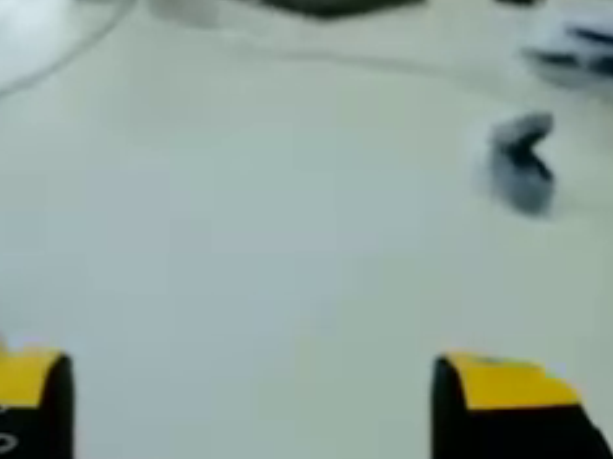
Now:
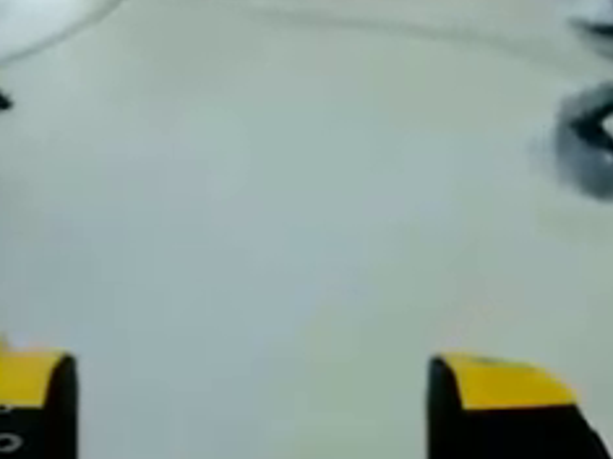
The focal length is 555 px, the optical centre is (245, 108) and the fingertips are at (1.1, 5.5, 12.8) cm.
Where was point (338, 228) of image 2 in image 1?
[299, 242]
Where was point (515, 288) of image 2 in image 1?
[447, 290]
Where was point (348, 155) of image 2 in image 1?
[307, 179]
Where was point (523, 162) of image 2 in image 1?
[463, 184]
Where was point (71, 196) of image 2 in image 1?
[64, 214]
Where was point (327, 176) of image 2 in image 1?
[289, 197]
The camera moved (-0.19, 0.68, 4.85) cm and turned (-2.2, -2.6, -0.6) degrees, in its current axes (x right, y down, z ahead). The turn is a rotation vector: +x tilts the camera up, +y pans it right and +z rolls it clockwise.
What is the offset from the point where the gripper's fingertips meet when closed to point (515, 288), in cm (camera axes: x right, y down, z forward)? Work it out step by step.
In image 1: (447, 290)
Lens distortion: too large to triangulate
Estimated depth ≈ 20.0 cm
Right of the camera ≈ 11.1 cm
Down from the camera ≈ 7.4 cm
Offset = (right, down, depth) - fingertips = (11.1, 7.4, 20.0) - (1.1, 5.5, 12.8) = (10.0, 1.9, 7.2) cm
Between the fingers? no
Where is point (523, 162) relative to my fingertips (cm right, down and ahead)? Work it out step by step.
In image 1: (463, 184)
Lens distortion: too large to triangulate
Estimated depth ≈ 28.9 cm
Right of the camera ≈ 16.0 cm
Down from the camera ≈ 3.1 cm
Offset = (right, down, depth) - fingertips = (16.0, 3.1, 28.9) - (1.1, 5.5, 12.8) = (14.9, -2.4, 16.1) cm
Between the fingers? no
